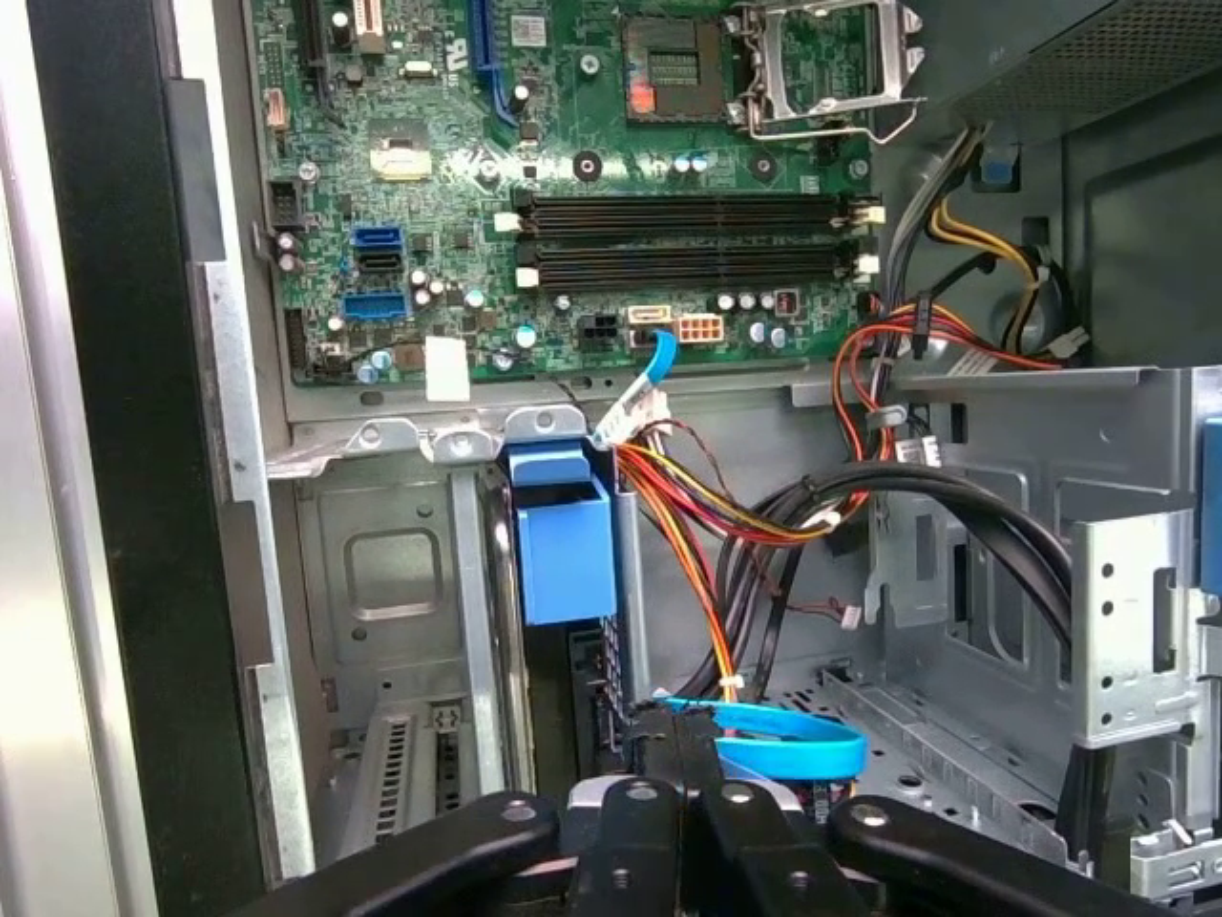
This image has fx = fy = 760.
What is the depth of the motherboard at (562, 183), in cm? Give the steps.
True span ≈ 24.5 cm
Opposite edges: (266, 194), (869, 173)
Apparent span = sqrt((869 - 266)^2 + (194 - 173)^2) = 603 px
Depth = focal length * true span / apparent span = 760 * 24.5 / 603 = 30.9 cm
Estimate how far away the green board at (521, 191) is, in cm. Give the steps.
True span ≈ 23.3 cm
Opposite edges: (300, 191), (867, 191)
Apparent span = 867 - 300 = 567 px
Depth = focal length * true span / apparent span = 760 * 23.3 / 567 = 31.2 cm
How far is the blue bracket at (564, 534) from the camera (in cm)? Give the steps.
True span ≈ 4.0 cm
Opposite edges: (555, 443), (574, 619)
Apparent span = sqrt((574 - 555)^2 + (619 - 443)^2) = 177 px
Depth = focal length * true span / apparent span = 760 * 4.0 / 177 = 17.2 cm
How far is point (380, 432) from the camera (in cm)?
15.7
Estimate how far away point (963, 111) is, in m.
0.305
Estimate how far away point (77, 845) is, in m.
0.297
